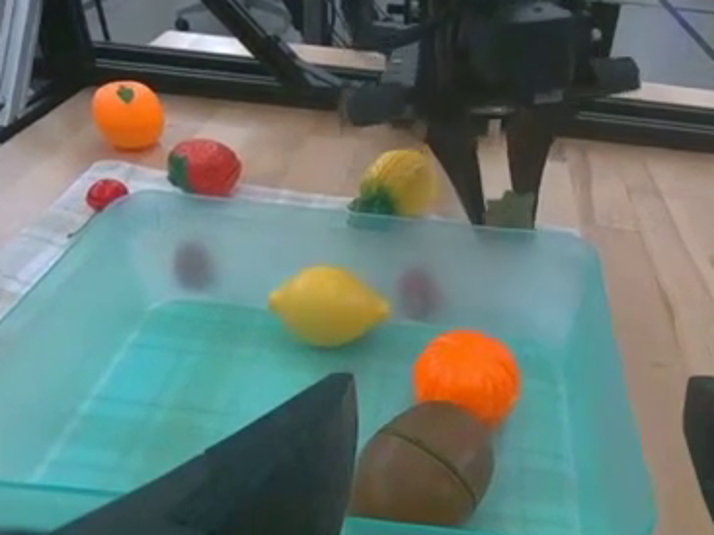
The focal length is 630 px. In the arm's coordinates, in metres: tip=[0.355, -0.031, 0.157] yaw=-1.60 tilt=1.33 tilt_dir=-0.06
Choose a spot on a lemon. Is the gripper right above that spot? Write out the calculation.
Lemon: at (326, 305)
Going straight down, the gripper lands: below the image
Error right in the image ≈ -0.064 m
Error up in the image ≈ 0.192 m
Image right, in the arm's axes = (cos(yaw), sin(yaw)) = (cos(-1.60), sin(-1.60)) = (-0.029, -1.000)
Image up, in the arm's axes = (-sin(yaw), cos(yaw)) = (1.000, -0.029)
Move = error right * image right + error up * image up = -0.064 * (-0.029, -1.000) + 0.192 * (1.000, -0.029) = (0.194, 0.058) m
Target = tip + move = (0.355, -0.031) + (0.194, 0.058) = (0.549, 0.027) m
Length of the move = sqrt(0.194^2 + 0.058^2) = 0.202 m
Lined up (within 0.02 m)? 0.202 >= 0.02, so no
